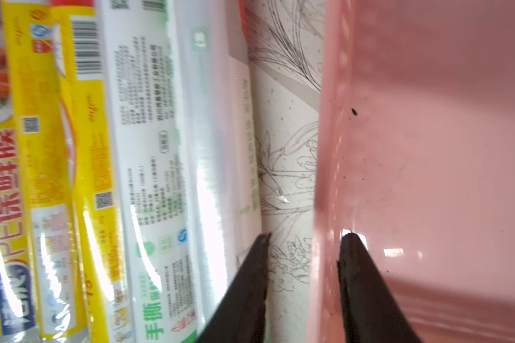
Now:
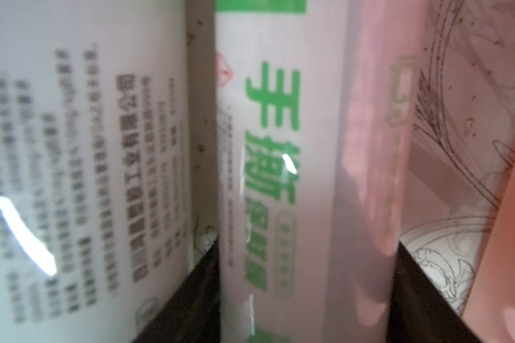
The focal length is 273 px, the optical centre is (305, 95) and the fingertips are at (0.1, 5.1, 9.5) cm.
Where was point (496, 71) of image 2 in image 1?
[324, 34]
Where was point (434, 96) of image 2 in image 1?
[299, 53]
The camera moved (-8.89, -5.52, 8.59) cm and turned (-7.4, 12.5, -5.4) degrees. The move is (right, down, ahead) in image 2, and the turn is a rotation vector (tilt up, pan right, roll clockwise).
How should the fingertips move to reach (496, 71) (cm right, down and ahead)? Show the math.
In image 1: (324, 34)
Lens distortion: small
Corrected for the turn = (324, 34) rotated by (7.4, -12.5, 5.4) degrees = (271, -6)
Shift in x = 271 - 496 = -225 px
Pixels from centre = 271 - 305 = -34 px
Depth = (focal length * move right - pixels from centre * move ahead) / shift = (273 * (-8.89) - (-34) * 8.59) / (-225) = (-2426.97 - (-292.06)) / (-225) = -2134.91 / (-225) = 9.5 cm
Right of the camera = (x - centre x) * depth / focal length = (496 - 305) * 9.5 / 273 = 6.6 cm
Down from the camera = (y - centre y) * depth / focal length = (71 - 95) * 9.5 / 273 = -0.8 cm
Offset = (right, down, depth) - fingertips = (6.6, -0.8, 9.5) - (0.1, 5.1, 9.5) = (6.5, -5.9, 0.0) cm
Would the fingertips close on that exact spot? no
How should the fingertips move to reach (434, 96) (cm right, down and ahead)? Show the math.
In image 1: (299, 53)
Lens distortion: small
Corrected for the turn = (299, 53) rotated by (7.4, -12.5, 5.4) degrees = (243, 11)
Shift in x = 243 - 434 = -191 px
Pixels from centre = 243 - 305 = -62 px
Depth = (focal length * move right - pixels from centre * move ahead) / shift = (273 * (-8.89) - (-62) * 8.59) / (-191) = (-2426.97 - (-532.58)) / (-191) = -1894.39 / (-191) = 9.9 cm
Right of the camera = (x - centre x) * depth / focal length = (434 - 305) * 9.9 / 273 = 4.7 cm
Down from the camera = (y - centre y) * depth / focal length = (96 - 95) * 9.9 / 273 = 0.0 cm
Offset = (right, down, depth) - fingertips = (4.7, 0.0, 9.9) - (0.1, 5.1, 9.5) = (4.6, -5.1, 0.4) cm
Would the fingertips close on that exact spot? no
